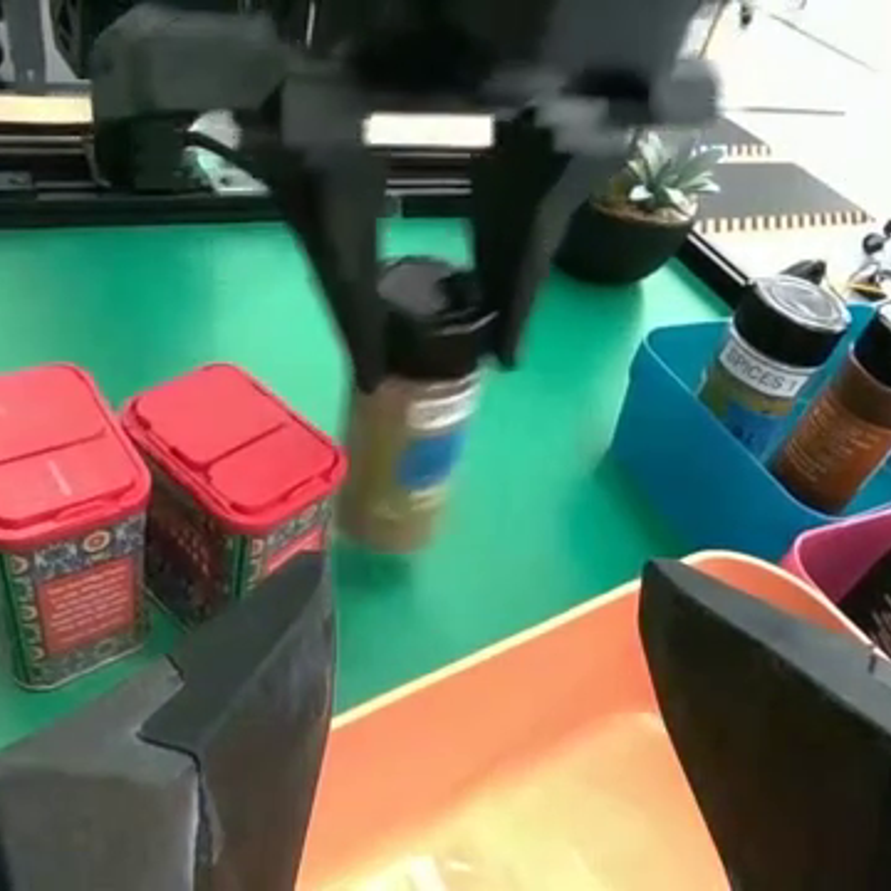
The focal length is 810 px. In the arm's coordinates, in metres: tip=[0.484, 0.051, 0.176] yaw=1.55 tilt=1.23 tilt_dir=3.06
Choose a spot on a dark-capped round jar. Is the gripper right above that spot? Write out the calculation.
Dark-capped round jar: at (417, 434)
Spot straight below the gripper: below the image
Gap right in the image ≈ 0.005 m
Gap up in the image ≈ 0.138 m
Image right, in the arm's axes = (cos(yaw), sin(yaw)) = (cos(1.55), sin(1.55)) = (0.021, 1.000)
Image up, in the arm's axes = (-sin(yaw), cos(yaw)) = (-1.000, 0.021)
Move = gap right × image right + gap up × image up = 0.005 × (0.021, 1.000) + 0.138 × (-1.000, 0.021) = (-0.138, 0.008) m
Goal = tip + move = (0.484, 0.051) + (-0.138, 0.008) = (0.346, 0.059) m
Distance to move = √((-0.138)² + 0.008²) = 0.138 m
Lined up (within 0.02 m)? 0.138 ≥ 0.02, so no
